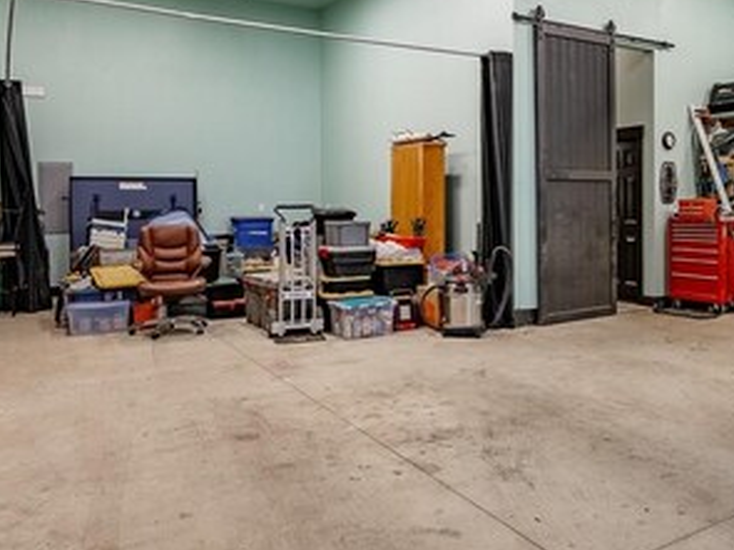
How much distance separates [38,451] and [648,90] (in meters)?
6.39

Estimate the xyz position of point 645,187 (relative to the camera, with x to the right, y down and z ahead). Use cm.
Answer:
(317, -99, 668)

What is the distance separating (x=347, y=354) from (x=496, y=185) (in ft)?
6.91

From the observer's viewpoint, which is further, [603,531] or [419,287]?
[419,287]

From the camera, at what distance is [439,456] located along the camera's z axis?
298 cm

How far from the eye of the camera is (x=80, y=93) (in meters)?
8.69

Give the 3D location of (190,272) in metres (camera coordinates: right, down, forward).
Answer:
(-1.50, -0.06, 6.04)

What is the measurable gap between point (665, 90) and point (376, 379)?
483 centimetres

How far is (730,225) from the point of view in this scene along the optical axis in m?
6.17

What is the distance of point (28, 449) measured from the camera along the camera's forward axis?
3.40m

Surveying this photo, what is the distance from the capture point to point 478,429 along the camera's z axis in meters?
3.30

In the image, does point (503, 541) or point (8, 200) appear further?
point (8, 200)

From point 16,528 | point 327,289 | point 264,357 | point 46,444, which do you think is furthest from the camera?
point 327,289

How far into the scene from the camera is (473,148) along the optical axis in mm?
6458

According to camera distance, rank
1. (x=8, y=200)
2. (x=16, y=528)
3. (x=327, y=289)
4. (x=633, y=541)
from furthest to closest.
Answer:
(x=8, y=200), (x=327, y=289), (x=16, y=528), (x=633, y=541)

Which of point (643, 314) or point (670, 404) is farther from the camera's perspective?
point (643, 314)

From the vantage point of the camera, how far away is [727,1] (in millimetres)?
6834

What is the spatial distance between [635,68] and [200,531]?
662 centimetres

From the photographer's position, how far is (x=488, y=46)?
6060 mm

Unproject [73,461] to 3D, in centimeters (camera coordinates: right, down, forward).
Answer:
(-126, 81, 321)

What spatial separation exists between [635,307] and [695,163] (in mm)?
1840

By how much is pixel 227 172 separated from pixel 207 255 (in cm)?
275

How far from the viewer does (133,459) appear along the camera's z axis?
3.20 metres
